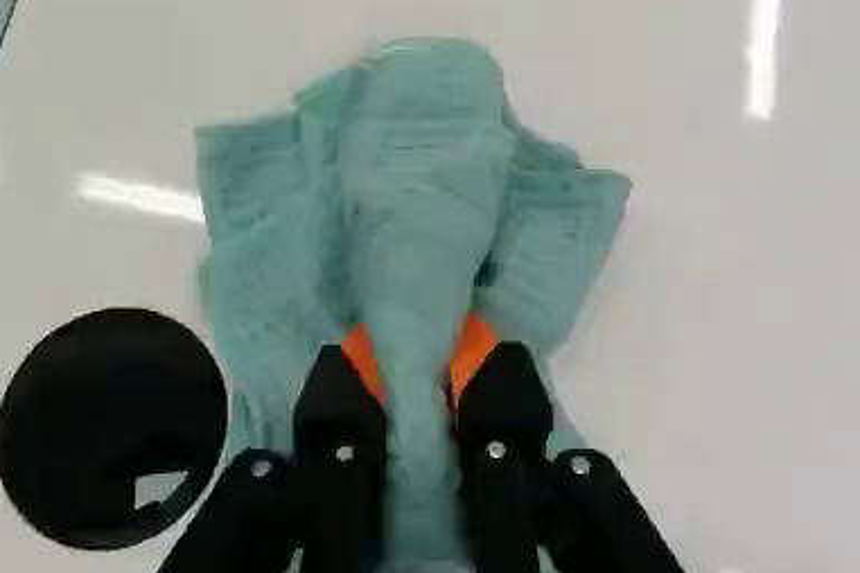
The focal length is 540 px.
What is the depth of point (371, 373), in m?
0.131
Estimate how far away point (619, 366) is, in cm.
21.2
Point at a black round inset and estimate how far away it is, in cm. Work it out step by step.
Position in the image: (80, 420)
Edges: (111, 310), (111, 549)
Span in the image = 549 - 310 = 239 px
Actual span ≈ 8.9 cm
Depth = focal length × actual span / span in the image = 540 × 8.9 / 239 = 20.1 cm
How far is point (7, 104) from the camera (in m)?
0.238
